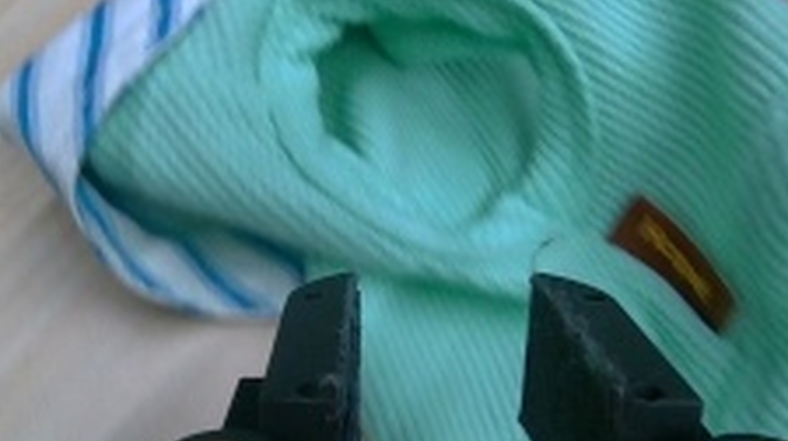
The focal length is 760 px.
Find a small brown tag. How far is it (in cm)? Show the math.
Pixel: (649, 236)
Opposite edges: (626, 217), (734, 310)
Size in the image = √((734 − 626)² + (310 − 217)²) = 143 px
Physical size ≈ 2.9 cm
Distance = focal length × physical size ÷ size in the image = 760 × 2.9 ÷ 143 = 15.4 cm
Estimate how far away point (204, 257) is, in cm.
15.6
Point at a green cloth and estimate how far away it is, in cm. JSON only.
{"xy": [418, 106], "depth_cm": 16.9}
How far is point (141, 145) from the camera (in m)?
0.146
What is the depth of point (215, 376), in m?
0.150
